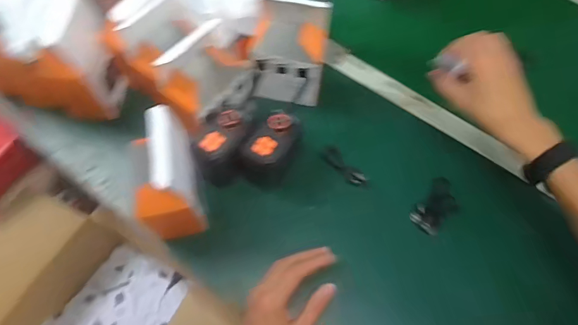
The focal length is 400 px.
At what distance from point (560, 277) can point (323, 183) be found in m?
0.33

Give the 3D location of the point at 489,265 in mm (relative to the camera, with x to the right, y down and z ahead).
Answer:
(272, 138, 534)

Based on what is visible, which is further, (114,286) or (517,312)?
(114,286)

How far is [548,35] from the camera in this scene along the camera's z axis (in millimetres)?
789

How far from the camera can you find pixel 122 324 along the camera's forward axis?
43.28 inches

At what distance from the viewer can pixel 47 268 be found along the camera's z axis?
1071mm

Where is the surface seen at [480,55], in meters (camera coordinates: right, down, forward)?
(0.236, -0.132, 0.466)

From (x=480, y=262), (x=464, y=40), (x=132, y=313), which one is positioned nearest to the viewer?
(x=464, y=40)

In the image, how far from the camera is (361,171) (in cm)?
59.4

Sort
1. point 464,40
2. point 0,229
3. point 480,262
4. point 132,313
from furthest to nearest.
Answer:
point 132,313 > point 0,229 > point 480,262 > point 464,40

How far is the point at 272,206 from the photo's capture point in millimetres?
602

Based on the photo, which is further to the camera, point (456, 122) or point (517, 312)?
point (456, 122)

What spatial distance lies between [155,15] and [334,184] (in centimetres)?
35.3

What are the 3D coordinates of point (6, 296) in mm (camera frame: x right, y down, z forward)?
(-679, 318, 1017)

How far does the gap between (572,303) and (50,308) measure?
1180 mm

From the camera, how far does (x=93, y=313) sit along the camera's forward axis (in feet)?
3.65

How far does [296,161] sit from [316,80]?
123 millimetres

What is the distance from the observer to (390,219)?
59.1 centimetres

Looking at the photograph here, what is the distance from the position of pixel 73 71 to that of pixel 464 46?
19.56 inches

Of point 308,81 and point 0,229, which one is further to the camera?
point 0,229

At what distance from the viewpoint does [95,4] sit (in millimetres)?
517

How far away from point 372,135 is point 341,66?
0.14 meters

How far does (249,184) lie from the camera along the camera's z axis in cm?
58.4
